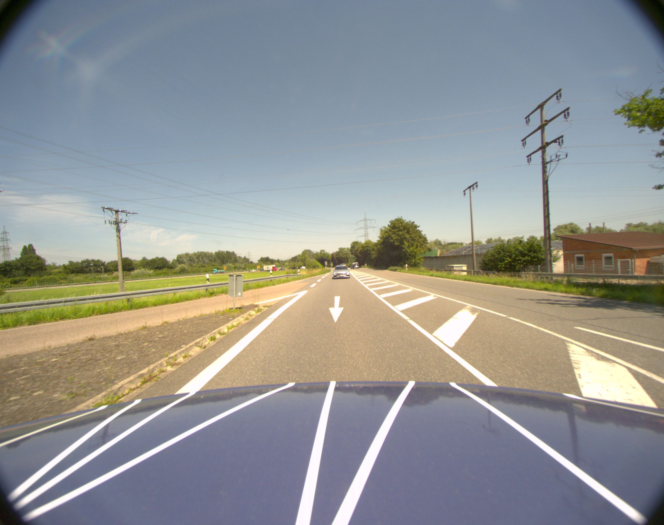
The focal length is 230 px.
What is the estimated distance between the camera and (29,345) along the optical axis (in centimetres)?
585

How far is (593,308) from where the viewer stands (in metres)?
7.15

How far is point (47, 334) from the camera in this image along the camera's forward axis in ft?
22.8

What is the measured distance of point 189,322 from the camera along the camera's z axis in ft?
22.9

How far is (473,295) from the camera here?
425 inches

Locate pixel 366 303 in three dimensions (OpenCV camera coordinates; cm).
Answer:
(137, 158, 961)

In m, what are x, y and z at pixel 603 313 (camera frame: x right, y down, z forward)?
(7.57, 1.35, 6.53)

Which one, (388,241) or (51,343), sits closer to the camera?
(51,343)

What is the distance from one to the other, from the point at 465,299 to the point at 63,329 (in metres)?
14.5

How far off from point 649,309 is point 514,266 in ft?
63.0

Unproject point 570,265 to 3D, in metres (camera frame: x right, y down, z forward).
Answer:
(29.95, 0.11, 29.45)

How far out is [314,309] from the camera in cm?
882

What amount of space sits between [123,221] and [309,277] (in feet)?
105

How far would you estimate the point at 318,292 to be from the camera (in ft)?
46.6

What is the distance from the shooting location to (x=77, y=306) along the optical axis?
9039mm

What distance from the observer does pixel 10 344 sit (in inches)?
243

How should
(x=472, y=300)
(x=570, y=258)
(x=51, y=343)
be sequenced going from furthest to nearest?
(x=570, y=258) > (x=472, y=300) > (x=51, y=343)

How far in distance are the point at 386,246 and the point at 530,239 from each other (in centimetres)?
2131

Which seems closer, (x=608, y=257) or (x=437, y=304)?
(x=437, y=304)

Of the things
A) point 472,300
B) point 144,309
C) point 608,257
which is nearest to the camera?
point 472,300

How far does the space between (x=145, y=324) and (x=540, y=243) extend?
30712 millimetres

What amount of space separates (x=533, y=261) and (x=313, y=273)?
85.2 ft

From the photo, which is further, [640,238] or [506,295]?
[640,238]
